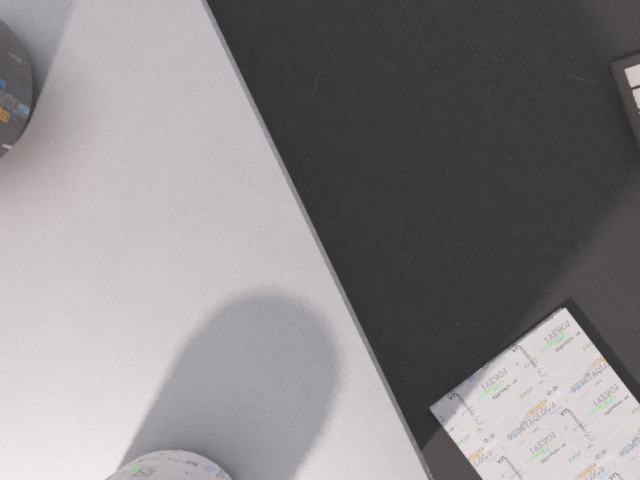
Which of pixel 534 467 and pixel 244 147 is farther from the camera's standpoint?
pixel 534 467

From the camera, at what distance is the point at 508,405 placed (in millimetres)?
1042

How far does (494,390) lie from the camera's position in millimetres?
1043

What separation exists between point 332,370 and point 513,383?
48.2 centimetres

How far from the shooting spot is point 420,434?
3.495ft

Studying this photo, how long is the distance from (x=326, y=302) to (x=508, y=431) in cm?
49.2

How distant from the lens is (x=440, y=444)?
1064 millimetres

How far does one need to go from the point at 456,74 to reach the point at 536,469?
34.0 centimetres

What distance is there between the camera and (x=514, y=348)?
1.045m

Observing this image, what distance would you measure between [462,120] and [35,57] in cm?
54.2

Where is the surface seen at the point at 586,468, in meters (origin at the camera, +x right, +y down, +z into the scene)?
(0.220, 0.188, 1.037)

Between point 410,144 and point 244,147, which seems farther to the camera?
point 410,144

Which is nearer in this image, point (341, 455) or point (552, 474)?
point (341, 455)

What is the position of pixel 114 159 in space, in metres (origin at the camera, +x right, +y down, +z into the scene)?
(-0.098, -0.038, 0.598)

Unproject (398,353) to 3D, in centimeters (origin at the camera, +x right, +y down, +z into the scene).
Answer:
(6.7, 9.6, 107.0)

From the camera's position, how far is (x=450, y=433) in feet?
3.420

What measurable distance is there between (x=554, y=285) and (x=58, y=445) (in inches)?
22.76

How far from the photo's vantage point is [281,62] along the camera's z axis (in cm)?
108.6

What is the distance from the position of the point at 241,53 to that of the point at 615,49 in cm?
32.1

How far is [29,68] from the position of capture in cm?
59.4

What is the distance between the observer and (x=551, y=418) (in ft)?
3.414
